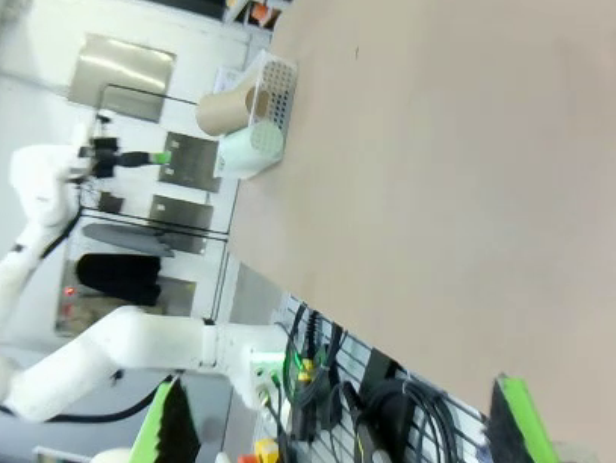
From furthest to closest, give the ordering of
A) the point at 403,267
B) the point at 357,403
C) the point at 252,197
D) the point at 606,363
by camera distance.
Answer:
the point at 252,197 → the point at 357,403 → the point at 403,267 → the point at 606,363

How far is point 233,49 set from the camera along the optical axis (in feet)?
14.148

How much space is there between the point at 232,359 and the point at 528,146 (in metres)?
0.849

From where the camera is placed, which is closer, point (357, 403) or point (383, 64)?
point (383, 64)

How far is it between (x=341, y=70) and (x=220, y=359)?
2.062 feet

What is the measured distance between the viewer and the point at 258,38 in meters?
4.369

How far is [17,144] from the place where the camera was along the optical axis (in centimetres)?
383.6

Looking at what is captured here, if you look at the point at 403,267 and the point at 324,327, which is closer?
the point at 403,267

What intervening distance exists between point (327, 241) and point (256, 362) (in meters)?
0.475

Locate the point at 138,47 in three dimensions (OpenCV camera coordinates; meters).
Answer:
(-1.359, -1.455, 4.080)

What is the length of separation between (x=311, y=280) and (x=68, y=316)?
3793 millimetres

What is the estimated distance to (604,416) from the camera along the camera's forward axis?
0.273 metres

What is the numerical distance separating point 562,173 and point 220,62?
4.251 meters

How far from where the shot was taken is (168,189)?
167.23 inches

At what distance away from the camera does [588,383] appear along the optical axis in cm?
29.0

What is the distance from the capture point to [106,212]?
13.472 ft

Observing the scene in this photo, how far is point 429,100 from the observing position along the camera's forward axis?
20.82 inches

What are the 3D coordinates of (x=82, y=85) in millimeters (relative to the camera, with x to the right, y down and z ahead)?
(-1766, -1131, 3952)

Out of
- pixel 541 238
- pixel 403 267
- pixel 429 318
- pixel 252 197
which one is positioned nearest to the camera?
pixel 541 238

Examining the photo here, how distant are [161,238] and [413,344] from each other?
13.035ft

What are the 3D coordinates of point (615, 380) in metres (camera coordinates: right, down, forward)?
(0.174, 0.086, 0.272)

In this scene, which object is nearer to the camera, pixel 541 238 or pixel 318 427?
pixel 541 238

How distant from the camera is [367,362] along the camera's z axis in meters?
0.834
